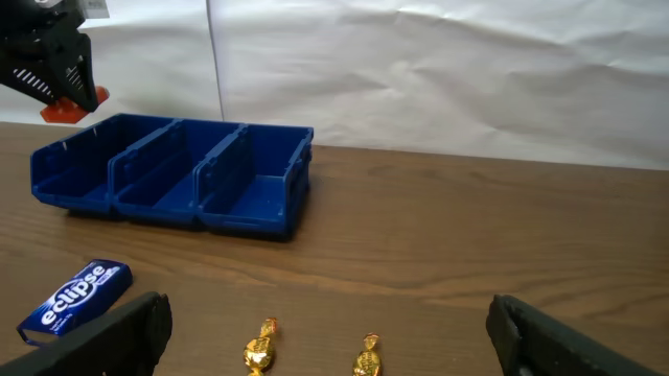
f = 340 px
[request] how far up or down should you move the gripper, in its own frame, to line up on the dark blue mint box @ <87, 296> in cm? Digits only. Positive means down.
[reply] 13.5
[request] What direction, left or right, puts the gripper in line with the blue three-compartment tray @ <161, 170>?
[reply] left
[request] What forward advance puts the fingertips level with the blue three-compartment tray @ <161, 170> in cm? Digits only.
[reply] 32.9
